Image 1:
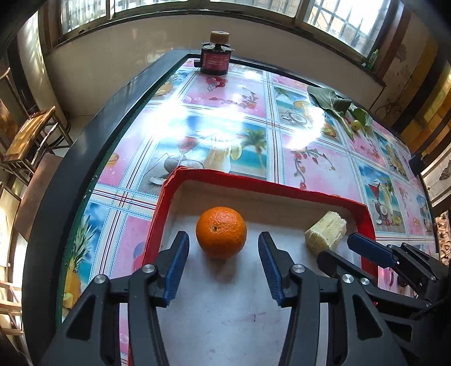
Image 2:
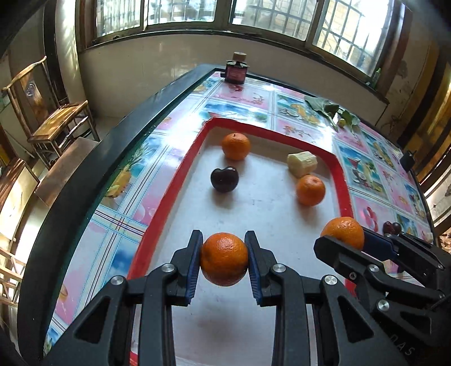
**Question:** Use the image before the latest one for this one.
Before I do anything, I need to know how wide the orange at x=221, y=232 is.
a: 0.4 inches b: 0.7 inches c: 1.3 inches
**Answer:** c

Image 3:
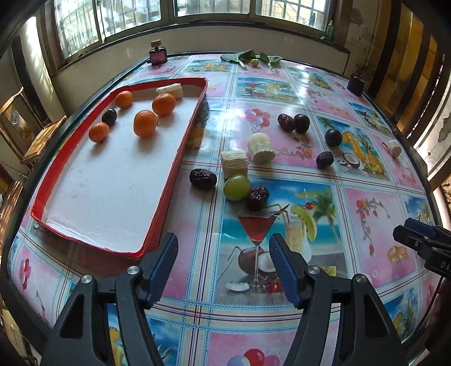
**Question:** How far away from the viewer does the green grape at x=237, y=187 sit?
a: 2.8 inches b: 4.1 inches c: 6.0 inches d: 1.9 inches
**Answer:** c

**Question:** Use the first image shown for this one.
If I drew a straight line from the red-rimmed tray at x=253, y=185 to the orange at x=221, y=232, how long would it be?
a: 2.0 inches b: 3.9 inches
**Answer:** a

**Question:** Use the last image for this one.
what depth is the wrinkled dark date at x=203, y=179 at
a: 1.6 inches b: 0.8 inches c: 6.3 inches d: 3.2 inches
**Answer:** c

